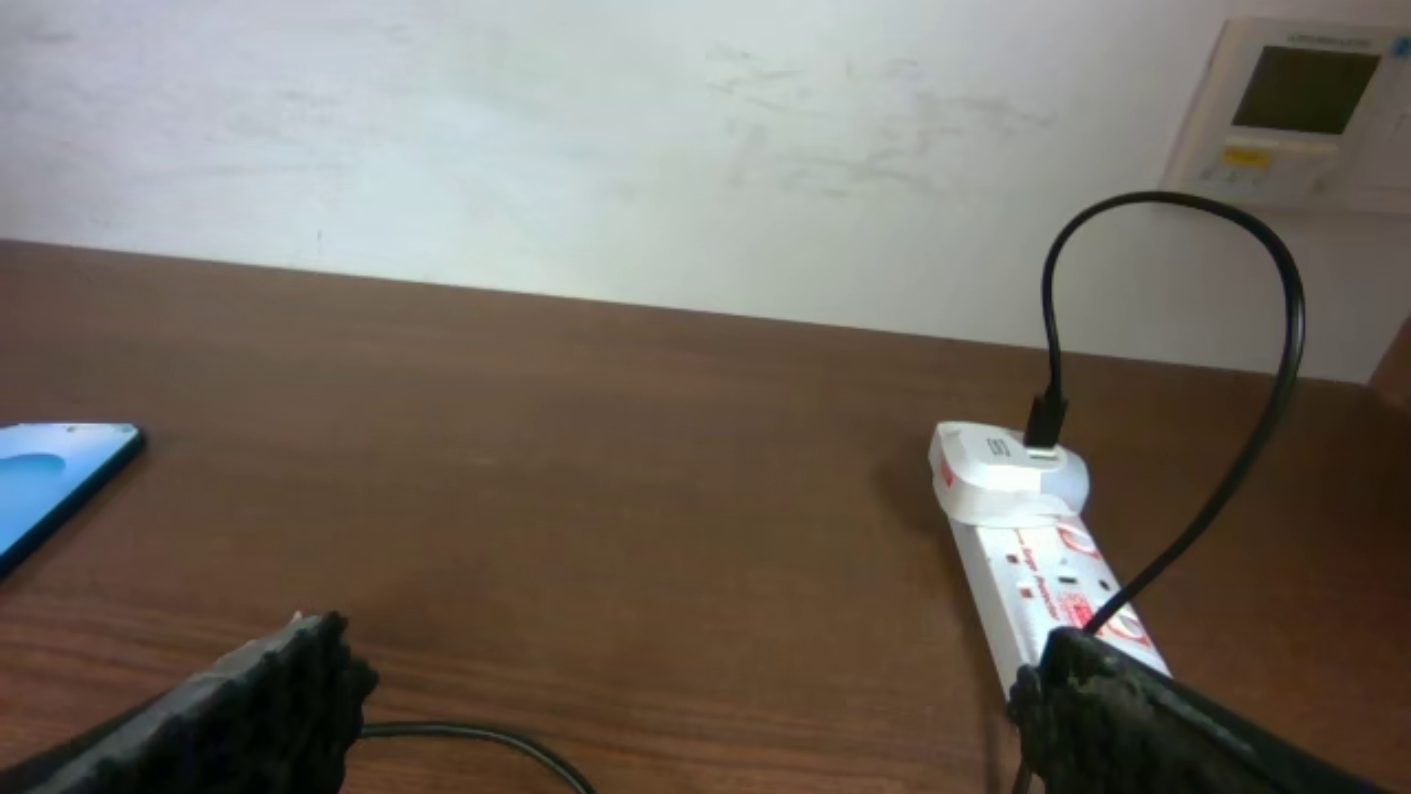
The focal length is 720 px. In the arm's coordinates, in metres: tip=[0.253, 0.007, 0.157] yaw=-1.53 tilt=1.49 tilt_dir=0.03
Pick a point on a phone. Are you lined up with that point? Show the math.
Phone: at (60, 459)
Where the gripper would land, going straight down: below the picture
Gap right in the picture: about -0.321 m
Gap up in the picture: about 0.235 m
Picture right, in the arm's axes = (cos(yaw), sin(yaw)) = (cos(-1.53), sin(-1.53)) = (0.041, -0.999)
Picture up, in the arm's axes = (-sin(yaw), cos(yaw)) = (0.999, 0.041)
Move = gap right * picture right + gap up * picture up = -0.321 * (0.041, -0.999) + 0.235 * (0.999, 0.041) = (0.222, 0.330) m
Goal = tip + move = (0.253, 0.007) + (0.222, 0.330) = (0.475, 0.337) m
Distance to move = sqrt(0.222^2 + 0.330^2) = 0.398 m
Lined up (within 0.02 m)? 0.398 >= 0.02, so no
